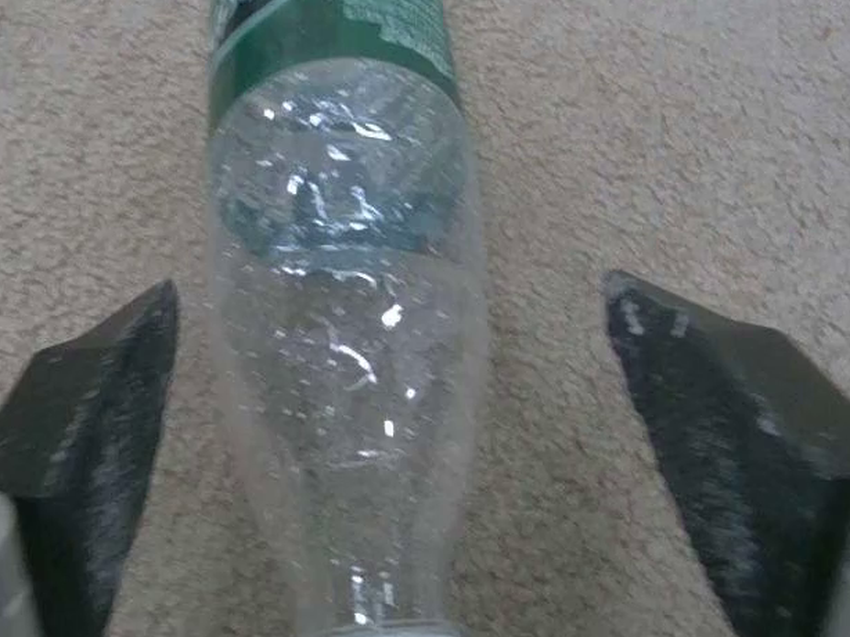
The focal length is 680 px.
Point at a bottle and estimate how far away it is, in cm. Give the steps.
Pixel: (339, 263)
Opposite edges: (212, 292), (483, 272)
Size in the image = sqrt((483 - 212)^2 + (292 - 272)^2) = 272 px
Actual size: about 5.1 cm
Distance = focal length * actual size / size in the image = 680 * 5.1 / 272 = 12.7 cm
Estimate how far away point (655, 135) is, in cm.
19.8
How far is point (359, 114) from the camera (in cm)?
12.5
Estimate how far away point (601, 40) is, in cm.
21.2
